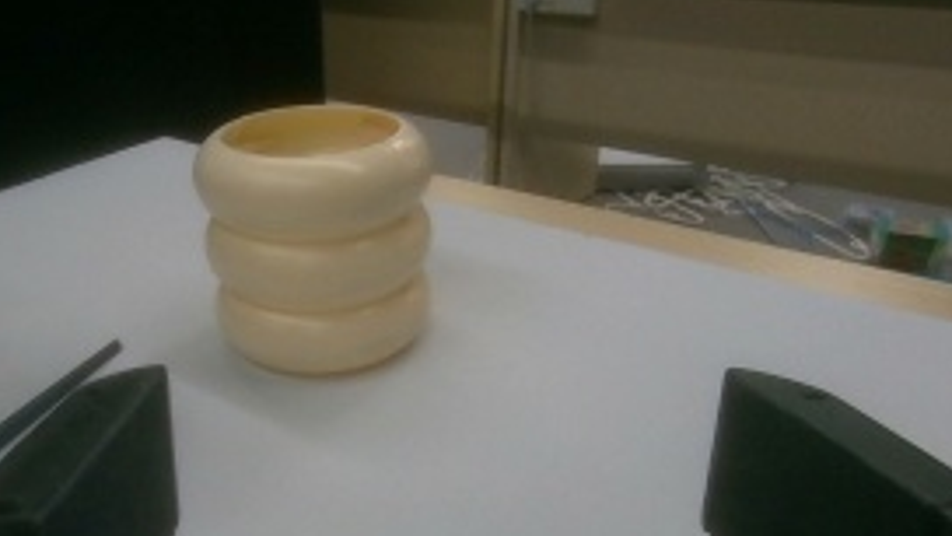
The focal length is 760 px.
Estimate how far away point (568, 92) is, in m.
1.62
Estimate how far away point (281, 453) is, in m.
0.30
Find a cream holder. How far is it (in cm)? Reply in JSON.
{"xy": [313, 173], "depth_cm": 29.2}
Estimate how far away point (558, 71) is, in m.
1.60
